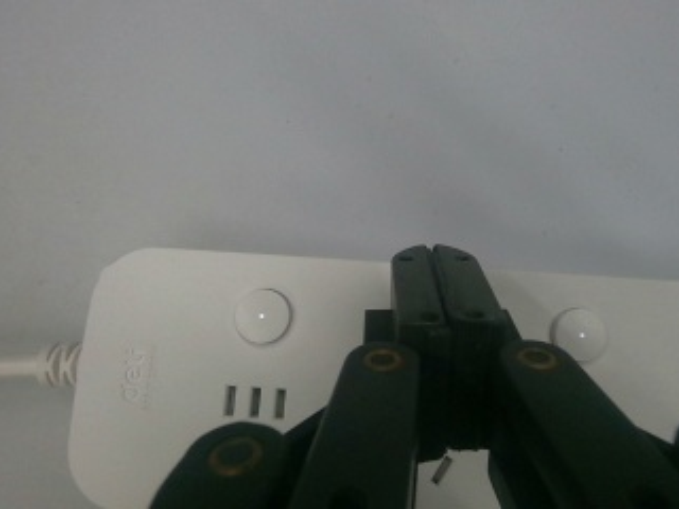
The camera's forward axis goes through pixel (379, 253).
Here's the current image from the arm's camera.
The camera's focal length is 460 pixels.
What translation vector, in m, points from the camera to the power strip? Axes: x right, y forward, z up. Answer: -0.040, 0.120, -0.020
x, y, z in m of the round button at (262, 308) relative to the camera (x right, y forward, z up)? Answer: -0.030, 0.120, -0.014
